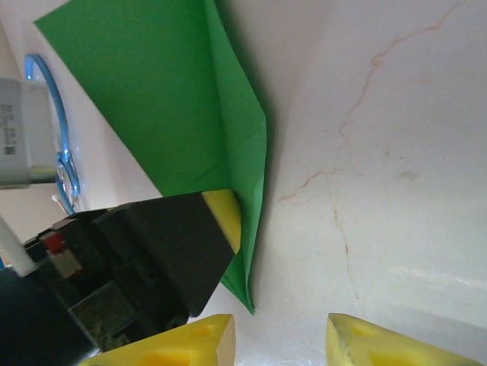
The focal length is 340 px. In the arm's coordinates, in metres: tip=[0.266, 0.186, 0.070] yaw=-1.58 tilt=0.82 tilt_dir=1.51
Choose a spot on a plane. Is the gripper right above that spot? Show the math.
Plane: pixel (164, 96)
Where the gripper would land: (394, 251)
Gap right in the image ≈ -0.120 m
Gap up in the image ≈ 0.050 m
Image right, in the arm's axes = (cos(yaw), sin(yaw)) = (cos(-1.58), sin(-1.58)) = (-0.009, -1.000)
Image up, in the arm's axes = (-sin(yaw), cos(yaw)) = (1.000, -0.009)
Move = gap right × image right + gap up × image up = -0.120 × (-0.009, -1.000) + 0.050 × (1.000, -0.009) = (0.051, 0.120) m
Goal = tip + move = (0.266, 0.186) + (0.051, 0.120) = (0.317, 0.306) m
Distance to move = √(0.051² + 0.120²) = 0.130 m
Lined up (within 0.02 m)? 0.130 ≥ 0.02, so no
